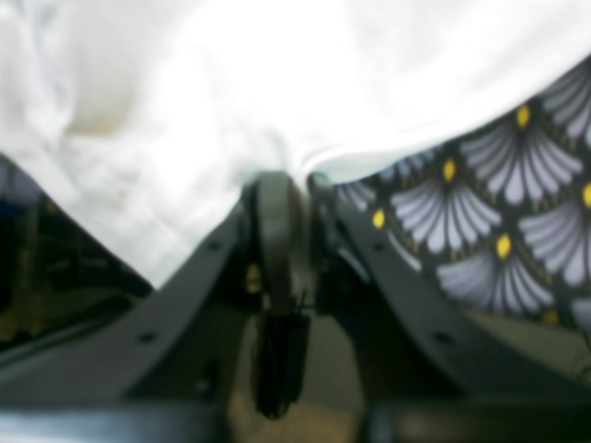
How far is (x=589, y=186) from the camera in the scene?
0.091m

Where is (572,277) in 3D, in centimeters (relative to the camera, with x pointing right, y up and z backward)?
(7.7, -1.6, -9.2)

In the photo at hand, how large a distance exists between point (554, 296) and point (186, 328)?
0.319 feet

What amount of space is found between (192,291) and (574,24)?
12.3cm

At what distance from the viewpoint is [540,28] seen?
0.095 m

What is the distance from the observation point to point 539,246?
3.69 inches

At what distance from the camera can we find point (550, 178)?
0.093 m

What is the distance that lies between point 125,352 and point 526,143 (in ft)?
0.364

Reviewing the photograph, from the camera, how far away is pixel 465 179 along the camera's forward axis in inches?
3.91

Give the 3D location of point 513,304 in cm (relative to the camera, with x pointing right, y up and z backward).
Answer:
(6.2, -2.4, -9.5)

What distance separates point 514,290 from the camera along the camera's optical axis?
9.5 centimetres

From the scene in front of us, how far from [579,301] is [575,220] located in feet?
0.074

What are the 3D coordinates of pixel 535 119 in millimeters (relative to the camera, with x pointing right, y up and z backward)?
(69, 29, -95)

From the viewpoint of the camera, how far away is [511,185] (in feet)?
0.315

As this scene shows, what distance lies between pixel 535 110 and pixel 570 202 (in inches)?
1.09

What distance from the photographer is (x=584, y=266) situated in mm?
91

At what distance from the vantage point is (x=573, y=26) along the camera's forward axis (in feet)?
0.302
